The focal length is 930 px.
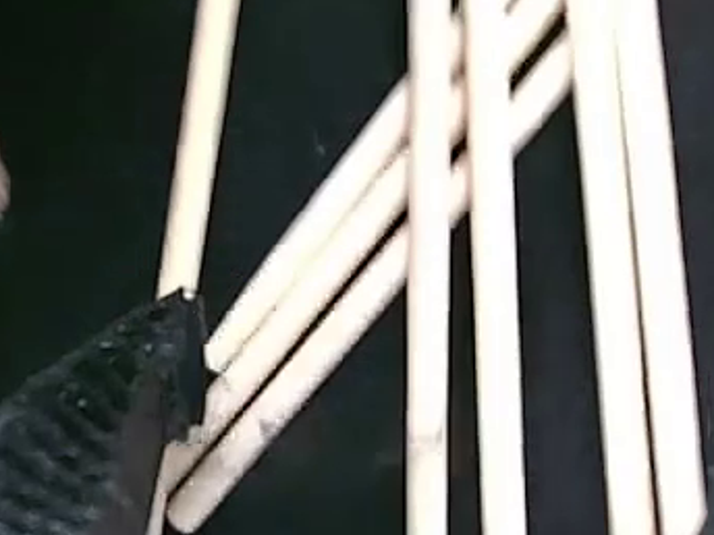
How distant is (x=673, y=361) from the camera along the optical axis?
13.2 cm

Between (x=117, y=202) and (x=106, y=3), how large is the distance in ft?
0.101

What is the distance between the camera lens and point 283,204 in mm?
138

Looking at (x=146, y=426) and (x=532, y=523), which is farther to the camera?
(x=532, y=523)

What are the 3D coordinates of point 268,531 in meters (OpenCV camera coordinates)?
(-0.013, 0.039, 0.140)

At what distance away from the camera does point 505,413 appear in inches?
5.26

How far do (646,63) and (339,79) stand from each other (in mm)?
43

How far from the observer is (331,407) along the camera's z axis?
13.8 cm

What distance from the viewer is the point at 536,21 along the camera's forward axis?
13.3 centimetres

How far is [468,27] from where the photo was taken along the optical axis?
0.132 m

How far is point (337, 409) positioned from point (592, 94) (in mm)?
58

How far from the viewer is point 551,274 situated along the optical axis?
0.135m

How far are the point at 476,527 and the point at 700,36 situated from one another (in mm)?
76

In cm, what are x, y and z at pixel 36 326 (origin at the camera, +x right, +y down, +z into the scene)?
(-5.0, 0.9, 14.3)

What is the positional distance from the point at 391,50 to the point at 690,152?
0.044 meters

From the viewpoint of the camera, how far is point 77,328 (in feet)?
0.468

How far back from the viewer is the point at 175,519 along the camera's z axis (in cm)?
14.0

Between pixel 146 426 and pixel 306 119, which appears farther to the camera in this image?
pixel 306 119

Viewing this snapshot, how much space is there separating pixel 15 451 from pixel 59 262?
1.96 inches

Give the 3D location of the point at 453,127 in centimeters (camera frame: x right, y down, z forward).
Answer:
(1.4, -2.0, 13.5)
